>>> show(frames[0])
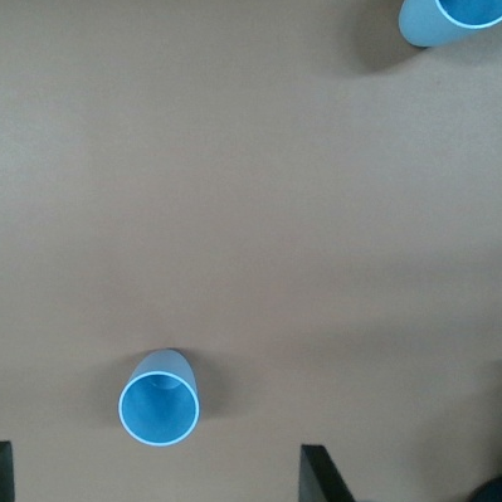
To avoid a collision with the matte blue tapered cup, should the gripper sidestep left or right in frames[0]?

left

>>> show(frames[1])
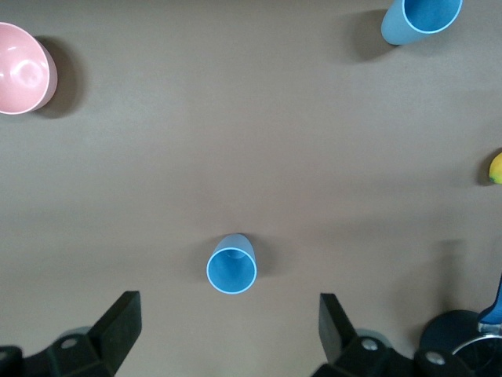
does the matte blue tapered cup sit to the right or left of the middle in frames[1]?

right

